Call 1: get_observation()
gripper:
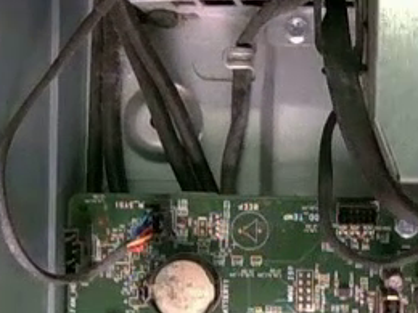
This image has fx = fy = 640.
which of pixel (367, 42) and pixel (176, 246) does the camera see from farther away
Pixel (176, 246)
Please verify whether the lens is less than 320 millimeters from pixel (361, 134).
Yes
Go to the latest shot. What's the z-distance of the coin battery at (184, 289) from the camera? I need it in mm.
Approximately 208 millimeters
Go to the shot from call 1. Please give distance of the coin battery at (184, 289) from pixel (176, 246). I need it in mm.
Approximately 15 millimeters
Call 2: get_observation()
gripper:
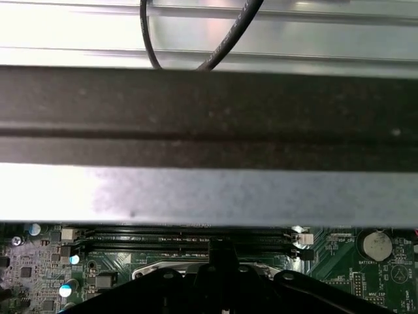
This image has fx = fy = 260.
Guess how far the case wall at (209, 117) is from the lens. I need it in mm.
Approximately 31 millimeters
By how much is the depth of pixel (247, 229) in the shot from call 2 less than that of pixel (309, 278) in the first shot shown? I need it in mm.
29 millimeters
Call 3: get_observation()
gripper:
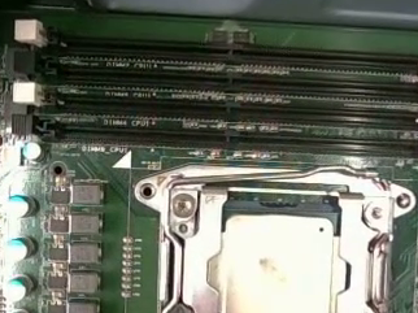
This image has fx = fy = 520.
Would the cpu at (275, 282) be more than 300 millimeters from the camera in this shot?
No
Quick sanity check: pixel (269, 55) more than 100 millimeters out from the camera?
Yes
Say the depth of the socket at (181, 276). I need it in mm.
Approximately 181 millimeters
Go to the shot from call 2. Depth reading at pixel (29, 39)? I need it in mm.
Approximately 215 millimeters
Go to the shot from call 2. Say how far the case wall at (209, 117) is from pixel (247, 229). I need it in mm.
Approximately 158 millimeters
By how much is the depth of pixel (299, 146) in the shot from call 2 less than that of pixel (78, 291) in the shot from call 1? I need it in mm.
189 millimeters
